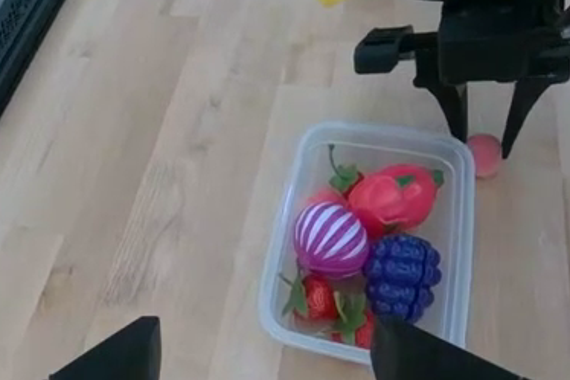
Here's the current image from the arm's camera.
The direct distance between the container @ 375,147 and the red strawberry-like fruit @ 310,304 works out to 13 cm.
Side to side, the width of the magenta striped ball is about 5 cm.
